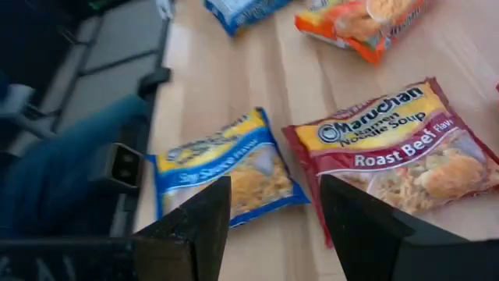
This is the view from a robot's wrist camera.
(1) If a cloth is pulled across the picture starting from the left edge, which gets covered first: the yellow-blue packet at <222, 167> or the red Roast Beef packet at <394, 148>?
Solution: The yellow-blue packet
(2) Suppose the robot spins its wrist half a turn around the camera's viewing axis. Would the red Roast Beef packet at <394, 148> then appear right or left of the yellow-blue packet at <222, 167>?
Solution: Left
